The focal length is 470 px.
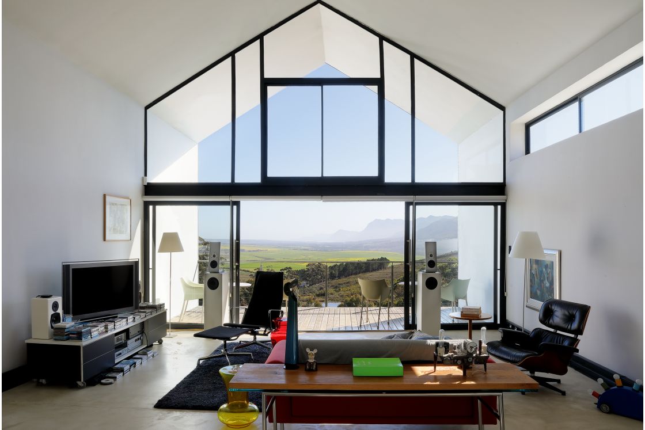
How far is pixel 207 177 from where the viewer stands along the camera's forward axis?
7207 millimetres

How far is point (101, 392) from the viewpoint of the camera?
441cm

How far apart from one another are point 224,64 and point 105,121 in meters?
2.10

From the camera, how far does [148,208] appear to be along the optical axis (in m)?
7.24

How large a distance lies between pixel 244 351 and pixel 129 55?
3964mm

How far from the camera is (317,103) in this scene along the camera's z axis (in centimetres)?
728

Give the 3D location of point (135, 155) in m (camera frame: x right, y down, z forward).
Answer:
(-2.78, -0.89, 6.97)

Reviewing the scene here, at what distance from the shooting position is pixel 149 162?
7324 millimetres

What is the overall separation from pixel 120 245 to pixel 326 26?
4.53 metres

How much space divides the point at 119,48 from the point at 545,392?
5.92 m

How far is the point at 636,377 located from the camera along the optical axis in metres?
4.16

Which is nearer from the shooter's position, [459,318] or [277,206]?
[459,318]

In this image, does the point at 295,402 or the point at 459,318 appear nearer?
the point at 295,402

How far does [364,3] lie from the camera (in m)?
6.52

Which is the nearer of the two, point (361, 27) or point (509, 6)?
point (509, 6)

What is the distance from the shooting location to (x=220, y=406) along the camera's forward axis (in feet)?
13.0

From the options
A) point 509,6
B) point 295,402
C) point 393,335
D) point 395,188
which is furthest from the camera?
point 395,188

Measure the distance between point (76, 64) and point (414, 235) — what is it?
5.03 m

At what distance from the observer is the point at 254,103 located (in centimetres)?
728

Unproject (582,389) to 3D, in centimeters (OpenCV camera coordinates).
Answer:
(251, 168, 452)

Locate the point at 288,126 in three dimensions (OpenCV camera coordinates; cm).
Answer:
(-52, -137, 724)

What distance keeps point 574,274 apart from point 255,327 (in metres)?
3.74

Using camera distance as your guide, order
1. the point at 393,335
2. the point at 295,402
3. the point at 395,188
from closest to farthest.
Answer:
the point at 295,402 < the point at 393,335 < the point at 395,188
